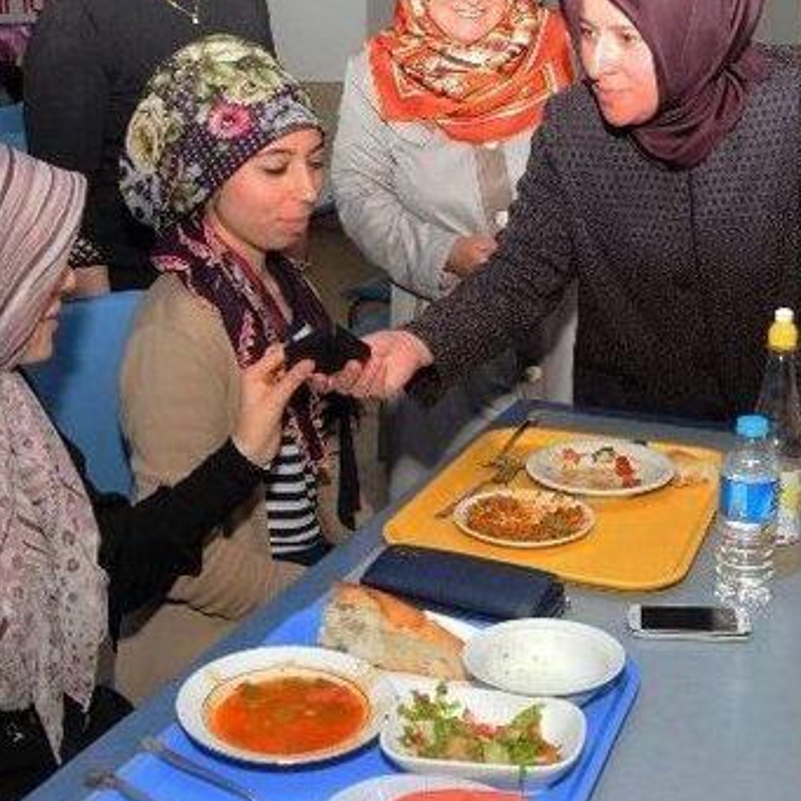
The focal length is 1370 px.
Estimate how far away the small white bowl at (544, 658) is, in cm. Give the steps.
Edges: (462, 653), (626, 661)
True span across the view ≈ 15.9 cm
Span in the image = √((626 - 462)² + (661 - 653)²) = 164 px
Depth = focal length × true span / span in the image = 1370 × 15.9 / 164 = 132.8 cm
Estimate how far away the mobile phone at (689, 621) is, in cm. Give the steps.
Edges: (627, 621), (750, 621)
True span across the view ≈ 12.4 cm
Span in the image = 750 - 627 = 123 px
Depth = focal length × true span / span in the image = 1370 × 12.4 / 123 = 138.1 cm
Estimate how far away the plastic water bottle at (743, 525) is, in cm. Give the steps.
Edges: (754, 413), (742, 610)
True span across the view ≈ 21.6 cm
Span in the image = √((754 - 742)² + (610 - 413)²) = 197 px
Depth = focal length × true span / span in the image = 1370 × 21.6 / 197 = 150.2 cm
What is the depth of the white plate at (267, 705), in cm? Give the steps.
Edges: (174, 705), (385, 705)
True span across the view ≈ 19.7 cm
Span in the image = 385 - 174 = 211 px
Depth = focal length × true span / span in the image = 1370 × 19.7 / 211 = 127.9 cm
